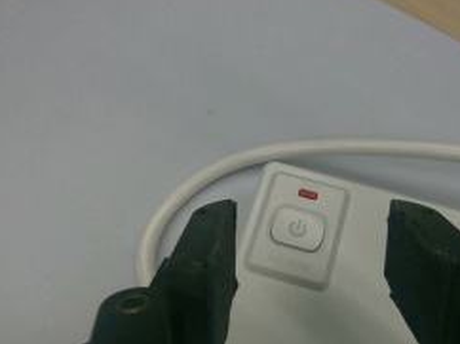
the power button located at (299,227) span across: 18 mm.
